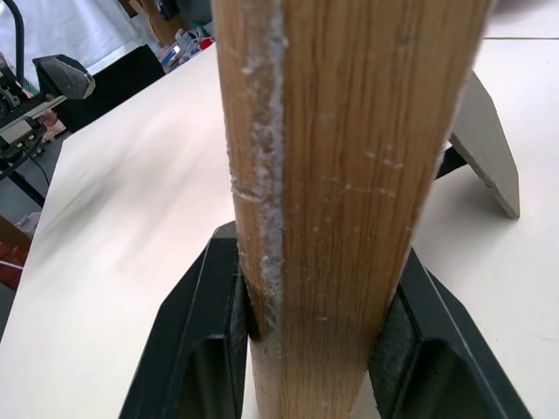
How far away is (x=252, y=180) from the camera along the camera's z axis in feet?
0.17

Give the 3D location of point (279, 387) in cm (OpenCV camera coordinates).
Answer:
(0.1, 4.1, 7.8)

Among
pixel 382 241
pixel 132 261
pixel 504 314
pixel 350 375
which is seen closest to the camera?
pixel 382 241

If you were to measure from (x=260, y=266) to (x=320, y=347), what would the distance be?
2.4 centimetres

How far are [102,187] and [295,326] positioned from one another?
39.5 cm

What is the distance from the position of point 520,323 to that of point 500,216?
4.9cm

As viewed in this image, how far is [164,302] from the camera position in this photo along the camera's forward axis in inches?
2.47

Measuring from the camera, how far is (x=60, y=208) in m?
0.42

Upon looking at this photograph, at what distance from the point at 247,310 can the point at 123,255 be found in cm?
22.7

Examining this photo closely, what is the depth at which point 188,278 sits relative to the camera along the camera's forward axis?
0.07m

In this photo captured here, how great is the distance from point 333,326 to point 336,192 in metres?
0.03

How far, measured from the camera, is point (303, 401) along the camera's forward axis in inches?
3.29

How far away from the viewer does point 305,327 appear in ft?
0.21

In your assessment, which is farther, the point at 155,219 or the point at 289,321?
the point at 155,219

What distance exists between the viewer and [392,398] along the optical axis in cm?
6.5

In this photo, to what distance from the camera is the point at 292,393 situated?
0.263 feet

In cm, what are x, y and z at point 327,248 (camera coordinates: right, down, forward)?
(0.8, 0.6, 5.5)

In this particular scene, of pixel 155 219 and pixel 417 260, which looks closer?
pixel 417 260

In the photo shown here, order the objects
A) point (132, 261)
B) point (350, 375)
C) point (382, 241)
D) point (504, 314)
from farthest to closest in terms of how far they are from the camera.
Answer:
point (132, 261)
point (504, 314)
point (350, 375)
point (382, 241)

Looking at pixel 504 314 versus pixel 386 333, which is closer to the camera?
pixel 386 333

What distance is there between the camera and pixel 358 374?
0.08m

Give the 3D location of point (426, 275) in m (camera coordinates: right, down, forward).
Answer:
(0.030, 0.013, 0.068)

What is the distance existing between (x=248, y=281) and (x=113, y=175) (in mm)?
398
